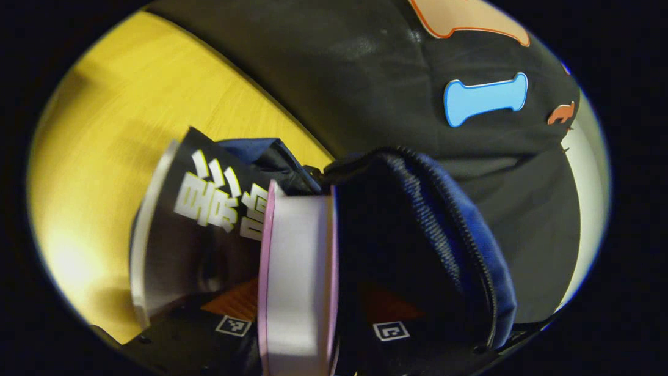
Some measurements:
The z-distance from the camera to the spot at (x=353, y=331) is 6 centimetres.
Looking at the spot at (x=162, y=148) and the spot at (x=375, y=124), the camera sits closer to the spot at (x=162, y=148).
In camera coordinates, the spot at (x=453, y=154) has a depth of 50 centimetres.
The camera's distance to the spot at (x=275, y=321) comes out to 6 centimetres.
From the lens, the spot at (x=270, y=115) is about 33 centimetres away.
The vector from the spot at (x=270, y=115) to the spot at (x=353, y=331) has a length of 37 centimetres.
